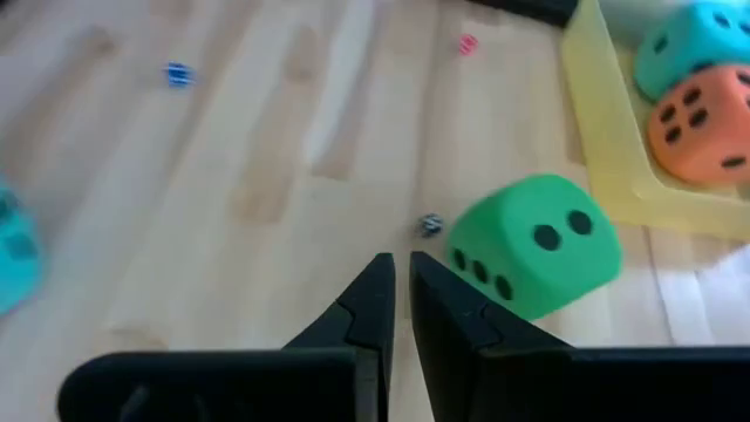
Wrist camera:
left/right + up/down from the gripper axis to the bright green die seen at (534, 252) 8.1 centimeters to the right, then 4.4 centimeters down
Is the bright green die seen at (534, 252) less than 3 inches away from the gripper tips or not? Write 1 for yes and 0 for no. 0
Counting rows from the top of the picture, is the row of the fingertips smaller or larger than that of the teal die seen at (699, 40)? larger
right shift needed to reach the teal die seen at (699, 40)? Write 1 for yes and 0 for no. 1
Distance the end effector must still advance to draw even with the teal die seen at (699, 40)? 29.9 centimeters
